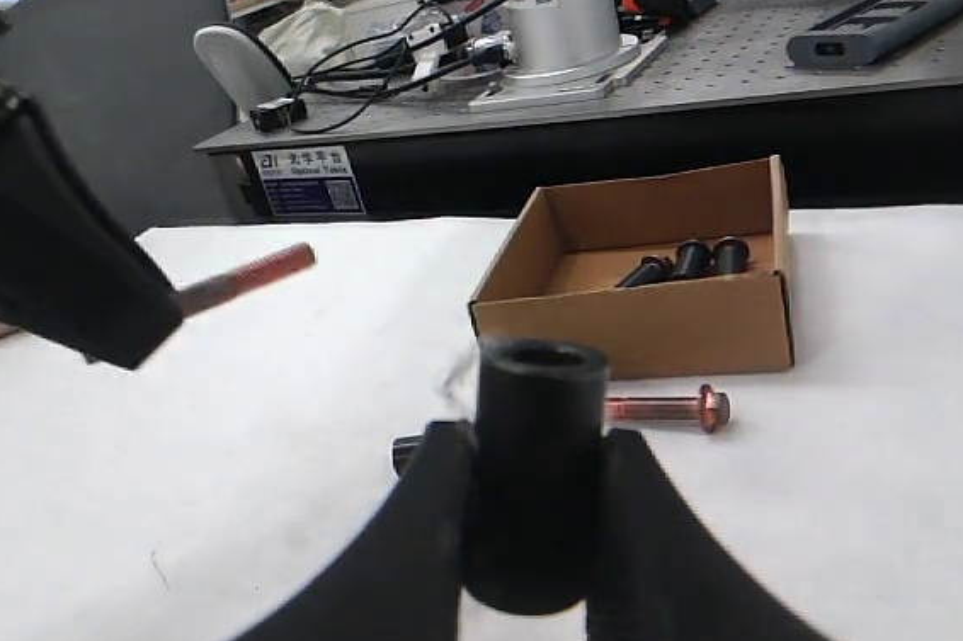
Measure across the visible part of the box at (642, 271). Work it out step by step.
Real size ~ 14.9 cm
Edges: (480, 282), (789, 263)
Size in the image = sqrt((789 - 480)**2 + (282 - 263)**2) = 310 px
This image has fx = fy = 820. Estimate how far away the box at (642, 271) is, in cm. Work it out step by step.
Depth = focal length * real size / size in the image = 820 * 14.9 / 310 = 39.4 cm
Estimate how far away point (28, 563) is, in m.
0.375
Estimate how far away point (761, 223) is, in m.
0.487
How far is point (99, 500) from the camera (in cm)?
40.7
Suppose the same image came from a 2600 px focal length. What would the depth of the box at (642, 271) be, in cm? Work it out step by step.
Depth = focal length * real size / size in the image = 2600 * 14.9 / 310 = 125.0 cm
